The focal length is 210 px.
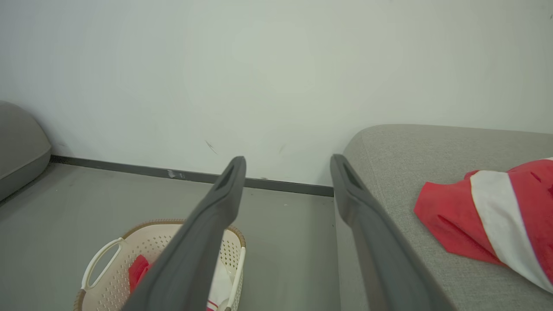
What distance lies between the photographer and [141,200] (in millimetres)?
765

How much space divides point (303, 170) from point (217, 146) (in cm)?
30.7

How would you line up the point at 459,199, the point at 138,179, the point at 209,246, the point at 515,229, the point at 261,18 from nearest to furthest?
the point at 209,246
the point at 515,229
the point at 459,199
the point at 261,18
the point at 138,179

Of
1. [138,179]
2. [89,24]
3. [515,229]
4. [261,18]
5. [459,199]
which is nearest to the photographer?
[515,229]

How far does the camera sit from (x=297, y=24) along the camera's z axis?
482 mm

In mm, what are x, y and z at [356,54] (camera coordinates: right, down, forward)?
(184, -232, 491)

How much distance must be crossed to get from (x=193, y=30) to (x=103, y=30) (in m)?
0.290

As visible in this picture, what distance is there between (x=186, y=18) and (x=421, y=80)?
59.0cm

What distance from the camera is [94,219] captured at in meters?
0.692

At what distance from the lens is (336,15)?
0.456m

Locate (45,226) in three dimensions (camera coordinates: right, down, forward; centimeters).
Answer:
(-76.2, 23.6, 65.9)

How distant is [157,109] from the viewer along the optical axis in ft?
2.292

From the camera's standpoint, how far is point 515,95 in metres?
0.462

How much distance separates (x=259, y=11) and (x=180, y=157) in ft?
1.864

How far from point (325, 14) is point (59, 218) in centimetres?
102.2

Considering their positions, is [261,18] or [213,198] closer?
[213,198]

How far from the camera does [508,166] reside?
1.024 ft

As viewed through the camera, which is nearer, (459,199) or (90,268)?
(459,199)

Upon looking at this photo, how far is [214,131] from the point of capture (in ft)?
2.307

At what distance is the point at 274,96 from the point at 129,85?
47.3cm

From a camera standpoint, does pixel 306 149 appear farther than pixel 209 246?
Yes

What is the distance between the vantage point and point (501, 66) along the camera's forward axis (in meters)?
0.439

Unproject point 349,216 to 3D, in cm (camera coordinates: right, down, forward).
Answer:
(2.8, 2.4, 8.2)
